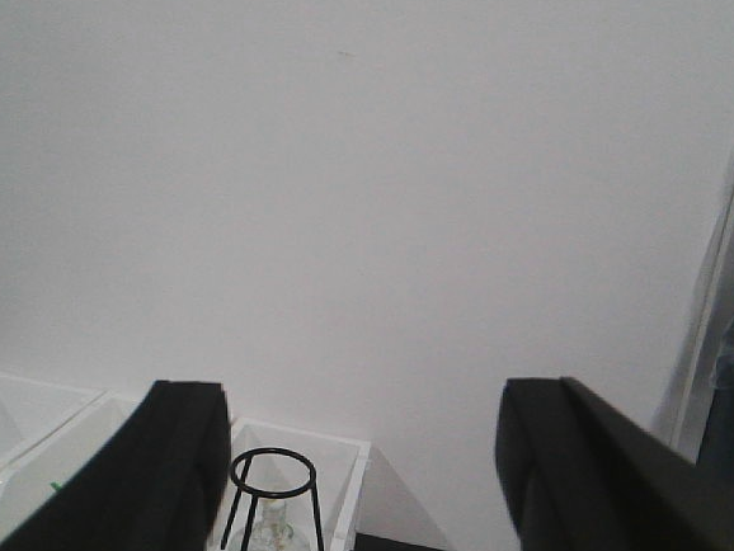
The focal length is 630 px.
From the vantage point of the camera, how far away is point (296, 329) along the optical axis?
705 mm

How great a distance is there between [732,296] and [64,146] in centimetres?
72.1

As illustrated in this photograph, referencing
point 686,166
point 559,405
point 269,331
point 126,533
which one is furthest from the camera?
point 269,331

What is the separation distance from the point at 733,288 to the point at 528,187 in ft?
0.730

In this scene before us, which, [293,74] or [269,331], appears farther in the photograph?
[269,331]

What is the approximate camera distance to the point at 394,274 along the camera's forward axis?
0.680 meters

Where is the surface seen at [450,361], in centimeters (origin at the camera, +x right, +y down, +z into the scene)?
(9.1, 9.4, 69.1)

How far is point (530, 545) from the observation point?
3.83 inches

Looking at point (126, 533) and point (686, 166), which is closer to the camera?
point (126, 533)

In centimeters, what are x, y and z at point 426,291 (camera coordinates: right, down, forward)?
(6.4, 1.7, 67.9)

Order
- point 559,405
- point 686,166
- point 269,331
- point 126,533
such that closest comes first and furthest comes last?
1. point 126,533
2. point 559,405
3. point 686,166
4. point 269,331

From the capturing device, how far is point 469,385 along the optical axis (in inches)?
27.29

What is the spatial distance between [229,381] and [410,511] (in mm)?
255

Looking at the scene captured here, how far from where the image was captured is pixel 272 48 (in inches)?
25.49

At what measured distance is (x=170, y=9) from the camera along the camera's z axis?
652 mm

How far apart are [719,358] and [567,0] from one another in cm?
36.5

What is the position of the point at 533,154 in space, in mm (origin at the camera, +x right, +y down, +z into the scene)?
(171, -124, 639)

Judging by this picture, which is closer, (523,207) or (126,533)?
(126,533)

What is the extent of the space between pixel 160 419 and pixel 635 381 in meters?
0.659

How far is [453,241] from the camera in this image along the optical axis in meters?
0.666

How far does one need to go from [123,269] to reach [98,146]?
0.140 metres

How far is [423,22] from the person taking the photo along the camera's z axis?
62.4 cm

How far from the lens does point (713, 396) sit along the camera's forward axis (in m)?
0.651
